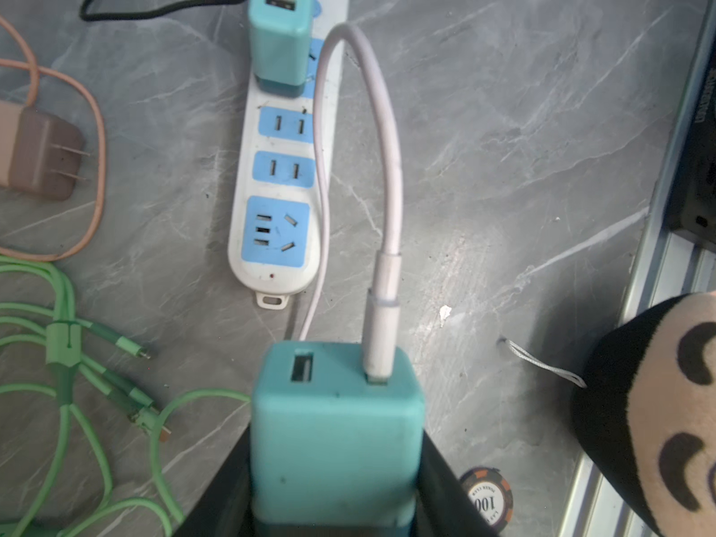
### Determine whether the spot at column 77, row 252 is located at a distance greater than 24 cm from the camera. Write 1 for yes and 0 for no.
0

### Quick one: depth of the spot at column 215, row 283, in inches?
7 in

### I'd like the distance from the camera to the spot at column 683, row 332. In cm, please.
17 cm

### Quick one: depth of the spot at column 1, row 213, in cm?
16 cm

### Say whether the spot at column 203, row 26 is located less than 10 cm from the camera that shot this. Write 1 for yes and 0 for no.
0

